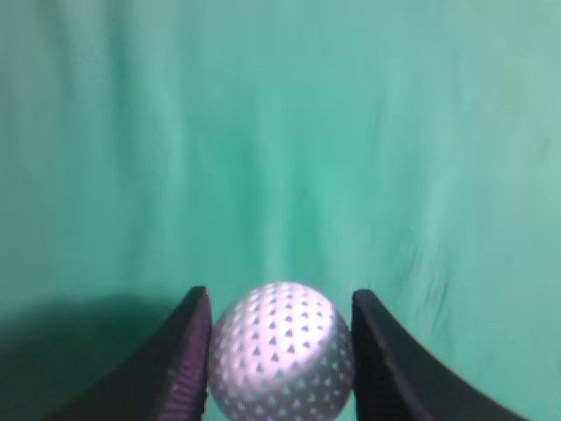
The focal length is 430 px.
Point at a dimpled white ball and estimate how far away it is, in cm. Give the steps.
Location: (281, 363)
Edges: (209, 351), (351, 351)
Size in the image = 351 - 209 = 142 px
Physical size: about 3.4 cm
Distance from the camera = focal length * physical size / size in the image = 430 * 3.4 / 142 = 10.3 cm
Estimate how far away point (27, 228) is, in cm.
22.2
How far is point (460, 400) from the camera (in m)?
0.07
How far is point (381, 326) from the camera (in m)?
0.10
